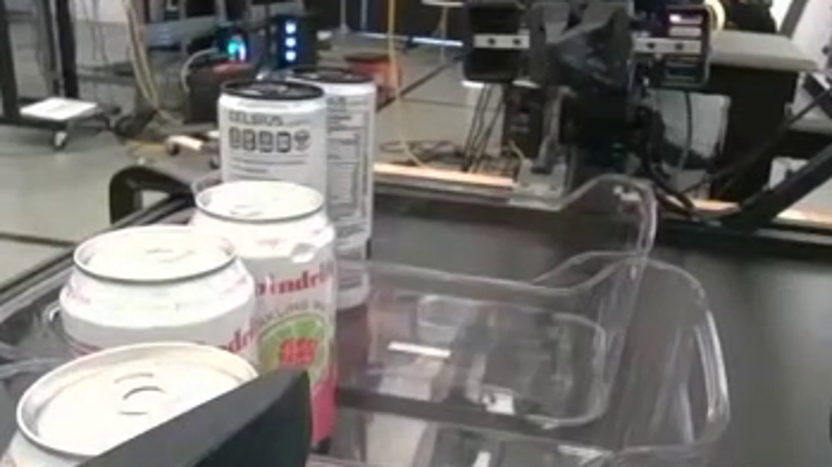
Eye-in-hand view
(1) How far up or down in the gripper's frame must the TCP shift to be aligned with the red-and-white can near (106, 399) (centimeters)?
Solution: Down: 3.8 centimeters
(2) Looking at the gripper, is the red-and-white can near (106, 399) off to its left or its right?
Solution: Left
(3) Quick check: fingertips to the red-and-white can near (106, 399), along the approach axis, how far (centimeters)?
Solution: 6.7 centimeters
